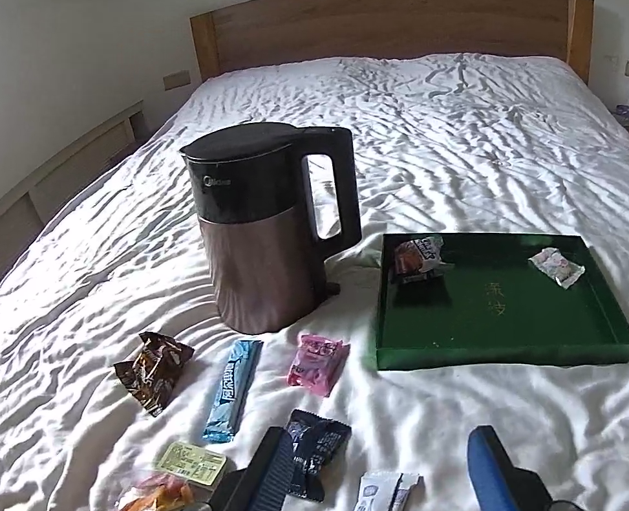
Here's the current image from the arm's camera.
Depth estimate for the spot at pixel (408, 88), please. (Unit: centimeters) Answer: 132.4
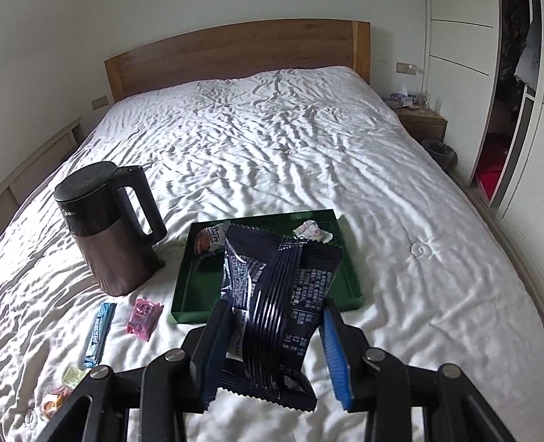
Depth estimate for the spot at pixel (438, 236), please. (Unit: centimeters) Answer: 46.4
